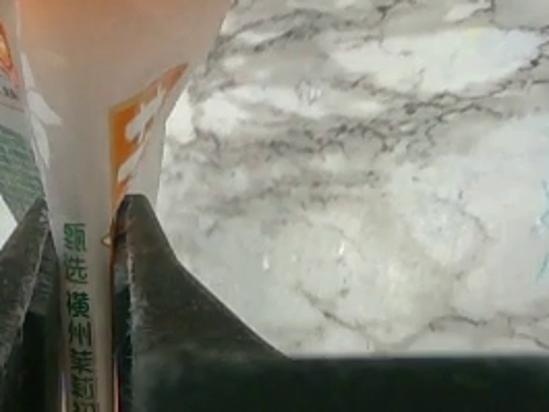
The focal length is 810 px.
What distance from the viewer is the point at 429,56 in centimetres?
31.2

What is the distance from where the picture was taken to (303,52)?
33.6 cm

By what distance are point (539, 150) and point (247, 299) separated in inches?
4.64

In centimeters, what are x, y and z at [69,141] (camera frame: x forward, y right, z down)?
(9.9, -2.6, -0.8)

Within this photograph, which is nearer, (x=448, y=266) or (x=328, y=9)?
(x=448, y=266)

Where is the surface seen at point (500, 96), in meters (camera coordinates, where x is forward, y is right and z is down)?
(0.298, 0.078, -0.039)

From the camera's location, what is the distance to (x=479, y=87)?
0.302 metres

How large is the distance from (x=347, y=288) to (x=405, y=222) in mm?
32

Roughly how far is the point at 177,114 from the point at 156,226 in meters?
0.238

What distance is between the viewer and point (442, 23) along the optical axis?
12.30 inches

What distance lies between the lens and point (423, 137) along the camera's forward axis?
307mm

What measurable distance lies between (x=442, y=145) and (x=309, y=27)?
7.6 cm

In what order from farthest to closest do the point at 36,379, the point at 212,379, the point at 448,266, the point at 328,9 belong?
the point at 328,9, the point at 448,266, the point at 36,379, the point at 212,379

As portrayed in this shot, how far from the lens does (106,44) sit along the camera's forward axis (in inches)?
3.71

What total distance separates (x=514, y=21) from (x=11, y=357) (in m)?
0.261

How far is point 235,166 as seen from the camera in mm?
338

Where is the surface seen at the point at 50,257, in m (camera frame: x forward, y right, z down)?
(0.112, -0.031, 0.007)

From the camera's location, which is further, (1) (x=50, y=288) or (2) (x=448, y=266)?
(2) (x=448, y=266)

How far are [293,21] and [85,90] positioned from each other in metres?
0.255

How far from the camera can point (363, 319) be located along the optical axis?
0.991 ft

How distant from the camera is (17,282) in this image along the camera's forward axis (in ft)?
0.324

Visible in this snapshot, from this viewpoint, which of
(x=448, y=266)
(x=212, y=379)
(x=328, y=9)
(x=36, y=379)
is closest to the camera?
(x=212, y=379)
